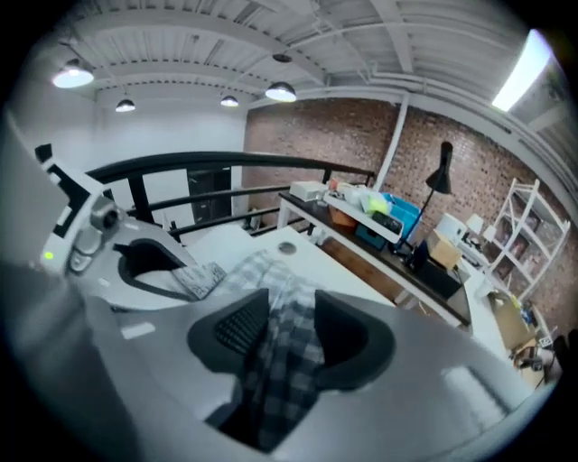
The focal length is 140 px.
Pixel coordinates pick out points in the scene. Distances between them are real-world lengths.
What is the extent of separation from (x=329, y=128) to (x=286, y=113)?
166.8 cm

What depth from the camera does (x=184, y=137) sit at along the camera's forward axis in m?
3.67

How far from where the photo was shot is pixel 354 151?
2402 mm

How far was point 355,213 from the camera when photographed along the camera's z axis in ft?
1.80

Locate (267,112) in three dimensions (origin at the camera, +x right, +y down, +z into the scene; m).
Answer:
(-0.795, -3.939, 3.938)

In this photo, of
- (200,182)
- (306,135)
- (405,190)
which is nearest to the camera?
(405,190)

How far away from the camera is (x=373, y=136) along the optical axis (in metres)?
2.05

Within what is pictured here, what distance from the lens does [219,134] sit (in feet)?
14.93

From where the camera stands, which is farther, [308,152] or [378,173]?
[308,152]

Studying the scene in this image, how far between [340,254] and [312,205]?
114.5cm

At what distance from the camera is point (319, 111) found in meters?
2.67

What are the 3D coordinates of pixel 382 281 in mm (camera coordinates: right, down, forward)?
(1104, 689, 1386)

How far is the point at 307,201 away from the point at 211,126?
5.82 metres

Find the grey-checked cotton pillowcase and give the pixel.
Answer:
[271,387]

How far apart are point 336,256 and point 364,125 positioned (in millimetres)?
2508

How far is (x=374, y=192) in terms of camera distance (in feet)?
1.96

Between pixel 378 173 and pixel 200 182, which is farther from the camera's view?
pixel 200 182

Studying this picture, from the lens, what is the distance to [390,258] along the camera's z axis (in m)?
0.48
